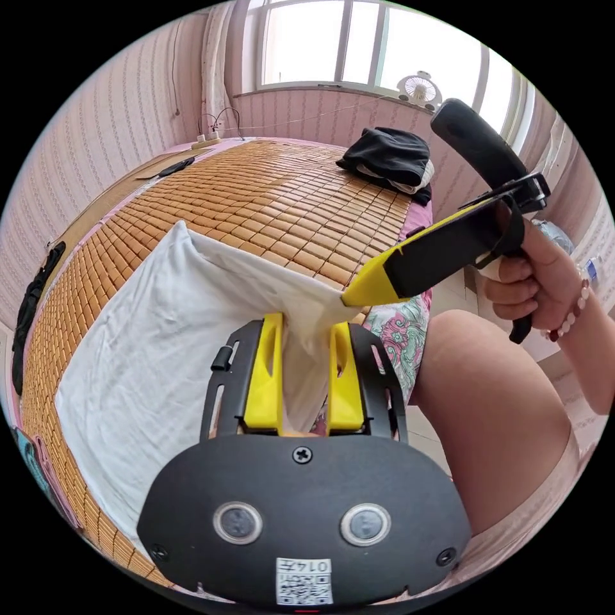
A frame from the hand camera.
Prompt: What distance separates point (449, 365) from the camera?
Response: 7.5 inches.

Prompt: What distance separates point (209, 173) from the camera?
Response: 17.8 inches.

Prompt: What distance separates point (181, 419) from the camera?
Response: 5.6 inches.

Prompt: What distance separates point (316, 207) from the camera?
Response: 13.3 inches.

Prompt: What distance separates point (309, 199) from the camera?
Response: 14.0 inches.

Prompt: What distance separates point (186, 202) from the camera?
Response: 14.0 inches.

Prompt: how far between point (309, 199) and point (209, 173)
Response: 16.7 inches.

